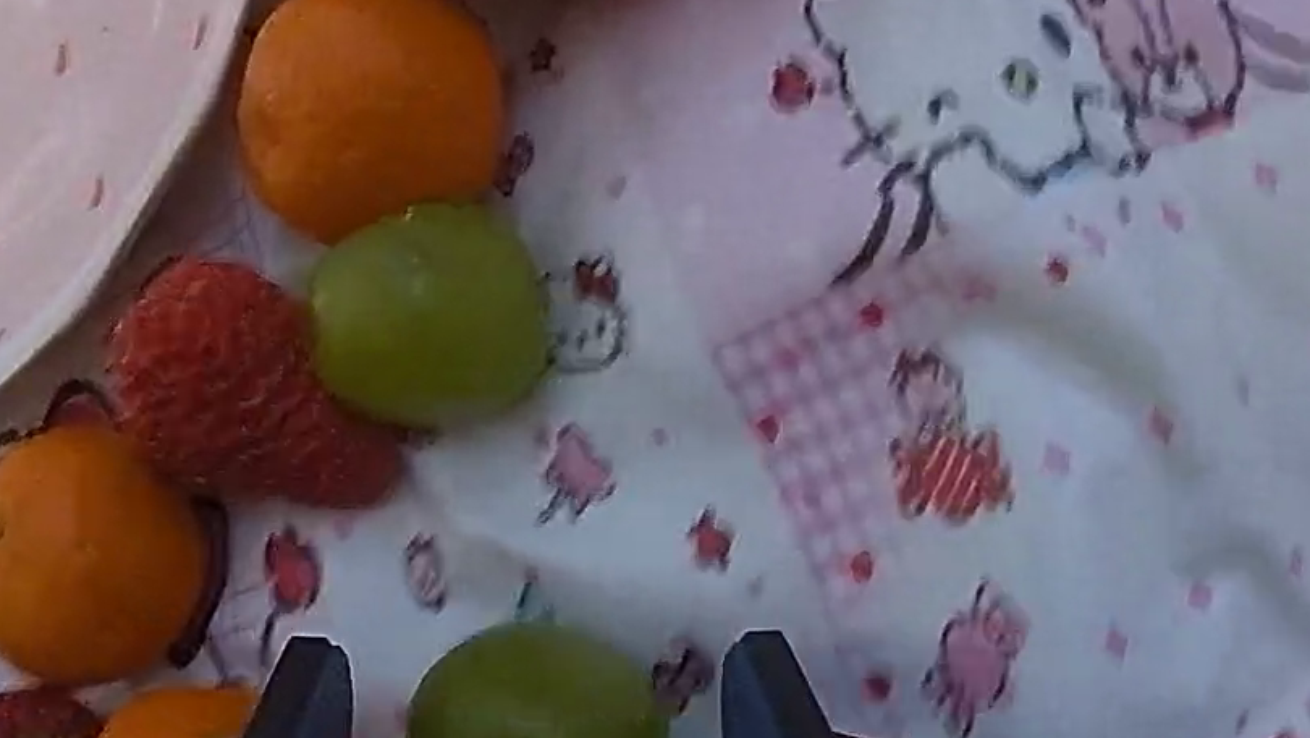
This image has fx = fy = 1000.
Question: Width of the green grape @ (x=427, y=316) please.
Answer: 3.1 cm

